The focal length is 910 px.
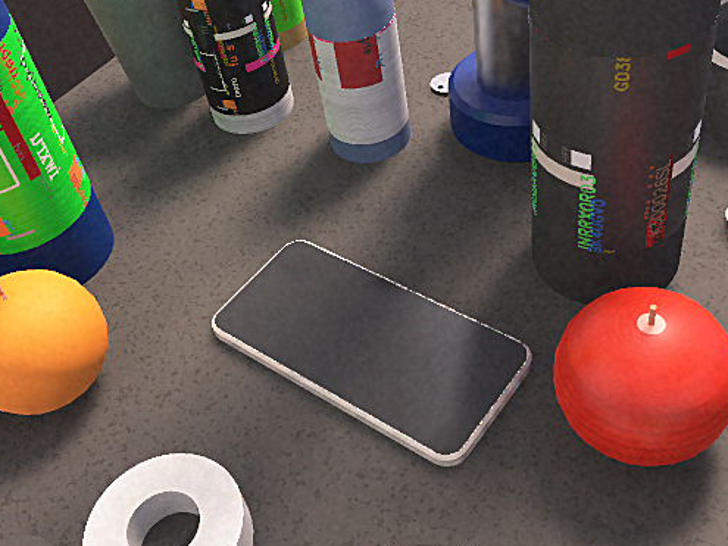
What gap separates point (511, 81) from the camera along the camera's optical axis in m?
0.514

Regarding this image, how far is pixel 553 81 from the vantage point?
1.230 ft

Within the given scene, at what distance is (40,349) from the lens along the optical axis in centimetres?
41.9

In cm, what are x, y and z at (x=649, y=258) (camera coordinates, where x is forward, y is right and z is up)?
(43.3, 13.6, 0.7)

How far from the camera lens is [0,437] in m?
0.456

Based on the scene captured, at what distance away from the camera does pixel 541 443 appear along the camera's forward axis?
16.18 inches

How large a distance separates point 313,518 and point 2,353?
6.33 inches

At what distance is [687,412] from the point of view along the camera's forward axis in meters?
0.351

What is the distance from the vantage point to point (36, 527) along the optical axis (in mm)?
418

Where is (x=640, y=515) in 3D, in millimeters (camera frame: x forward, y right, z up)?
(382, 115, -101)

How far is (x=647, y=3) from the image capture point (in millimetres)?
330

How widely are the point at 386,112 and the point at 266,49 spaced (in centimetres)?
9.0
